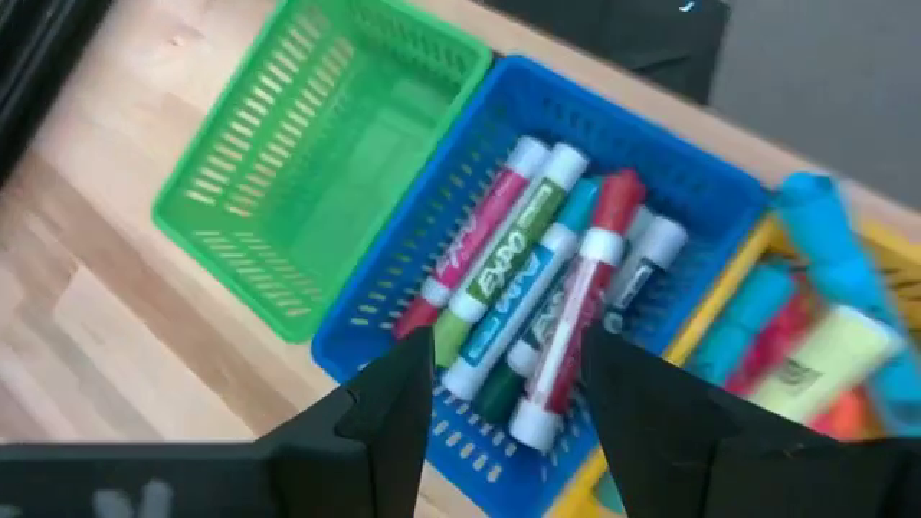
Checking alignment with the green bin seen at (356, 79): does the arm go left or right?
left
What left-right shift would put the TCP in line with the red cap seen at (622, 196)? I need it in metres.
right by 0.055 metres
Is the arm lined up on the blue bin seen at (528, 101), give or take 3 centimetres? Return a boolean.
false
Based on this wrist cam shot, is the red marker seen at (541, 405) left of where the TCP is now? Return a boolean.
false
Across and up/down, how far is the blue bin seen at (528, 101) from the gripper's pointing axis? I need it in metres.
right by 0.018 metres, then up by 0.050 metres
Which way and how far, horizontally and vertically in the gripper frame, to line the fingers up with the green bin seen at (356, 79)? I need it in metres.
left by 0.072 metres, then up by 0.059 metres
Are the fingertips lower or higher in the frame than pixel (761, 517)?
higher
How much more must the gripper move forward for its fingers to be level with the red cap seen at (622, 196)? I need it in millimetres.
approx. 93 millimetres
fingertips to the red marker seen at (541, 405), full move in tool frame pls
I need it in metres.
right by 0.021 metres, then down by 0.064 metres, then forward by 0.059 metres
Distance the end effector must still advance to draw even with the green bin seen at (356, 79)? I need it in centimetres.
approx. 19.2 centimetres
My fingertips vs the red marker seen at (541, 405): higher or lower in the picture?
higher
